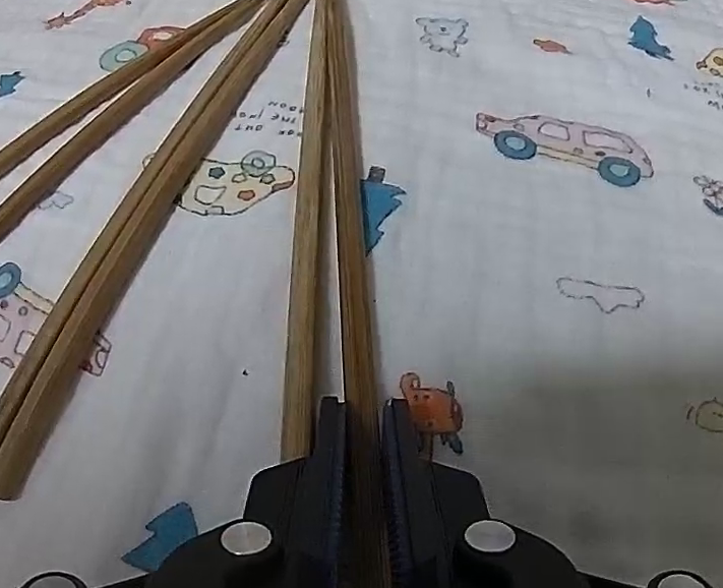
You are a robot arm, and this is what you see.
Is the distance from the camera to the point at [147, 87] smaller than the distance from the camera to the point at [631, 439]? No
How far does the camera sit from the point at [332, 356]? Roughly 5.6 in
For the log: distance between the point at [332, 356] and the point at [631, 439]? Roughly 2.7 in
Which is the closer of the two, the point at [370, 312] or the point at [3, 168]? The point at [370, 312]
